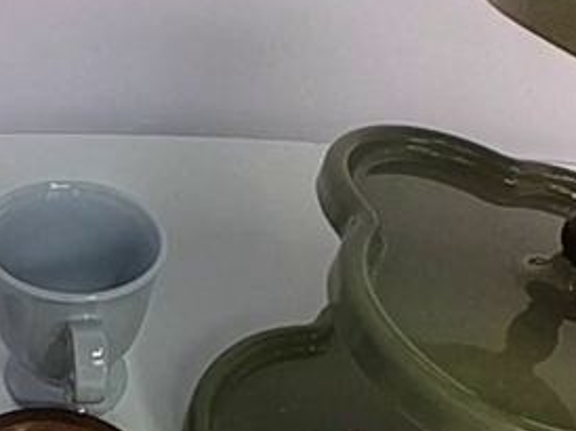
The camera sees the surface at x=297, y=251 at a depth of 50.2 cm.
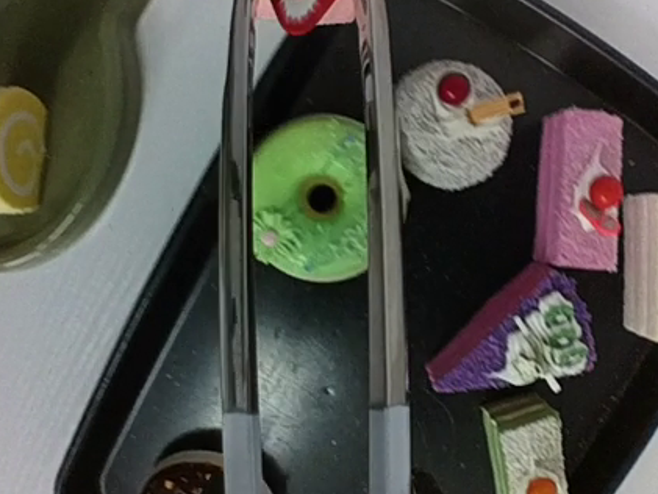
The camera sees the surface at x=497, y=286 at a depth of 23.8 cm.
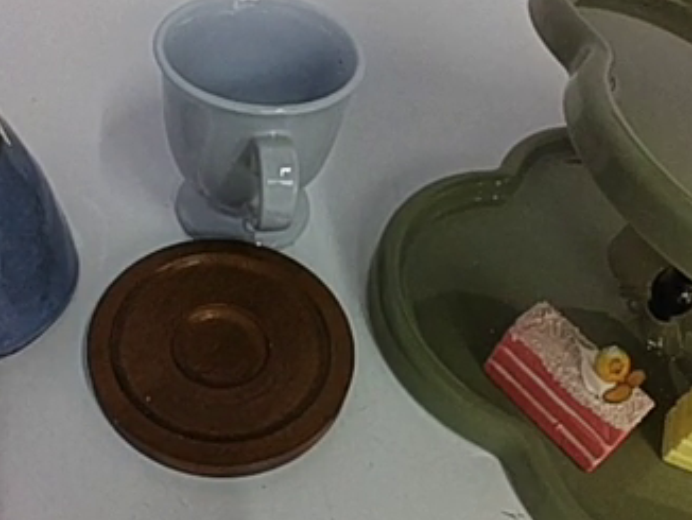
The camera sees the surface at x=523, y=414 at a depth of 29.4 cm.
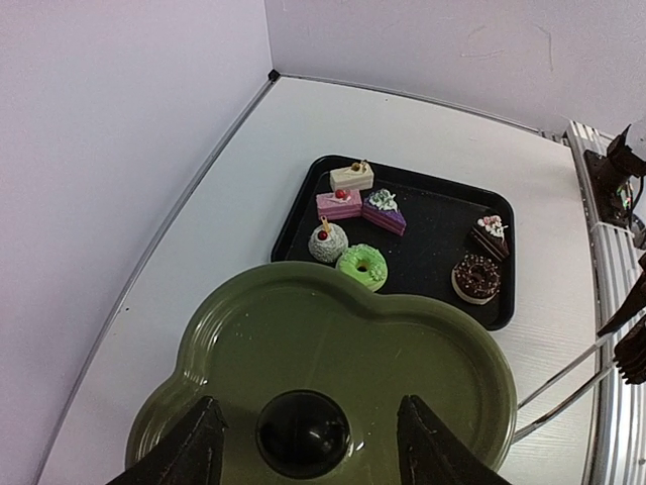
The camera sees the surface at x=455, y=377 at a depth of 15.6 cm.
